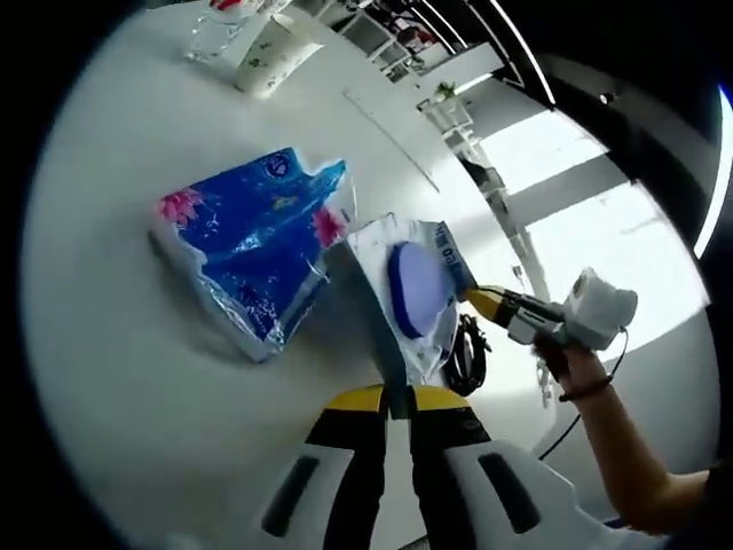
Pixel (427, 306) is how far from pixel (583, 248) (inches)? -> 105.0 inches.
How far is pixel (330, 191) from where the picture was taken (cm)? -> 15.2 centimetres.
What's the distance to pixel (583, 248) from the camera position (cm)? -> 193.2 centimetres.
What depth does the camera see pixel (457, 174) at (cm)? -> 77.3 centimetres.
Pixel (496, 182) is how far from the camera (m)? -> 2.441 metres.
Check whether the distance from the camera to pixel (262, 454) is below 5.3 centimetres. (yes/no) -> No.
